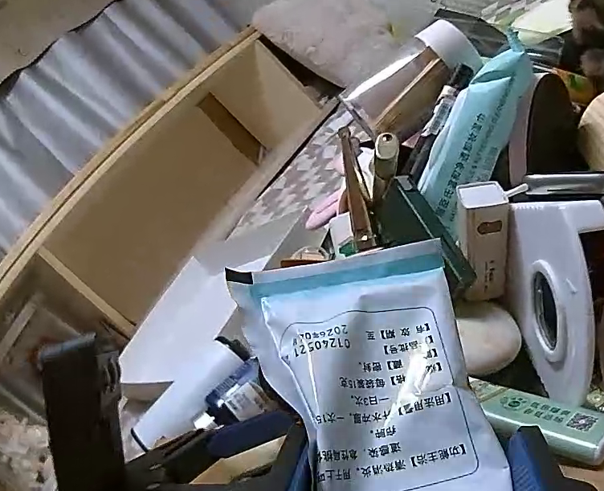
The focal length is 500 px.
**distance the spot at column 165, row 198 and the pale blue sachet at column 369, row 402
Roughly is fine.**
112 centimetres

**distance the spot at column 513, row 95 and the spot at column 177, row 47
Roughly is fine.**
133 centimetres

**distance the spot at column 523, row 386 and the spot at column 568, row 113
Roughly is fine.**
17 centimetres

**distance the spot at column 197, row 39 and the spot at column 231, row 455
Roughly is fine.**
138 centimetres

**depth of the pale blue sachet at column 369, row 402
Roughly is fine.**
11 centimetres

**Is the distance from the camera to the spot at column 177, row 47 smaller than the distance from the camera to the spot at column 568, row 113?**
nope

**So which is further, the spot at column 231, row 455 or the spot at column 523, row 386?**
the spot at column 231, row 455

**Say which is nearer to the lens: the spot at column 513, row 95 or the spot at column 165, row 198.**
the spot at column 513, row 95

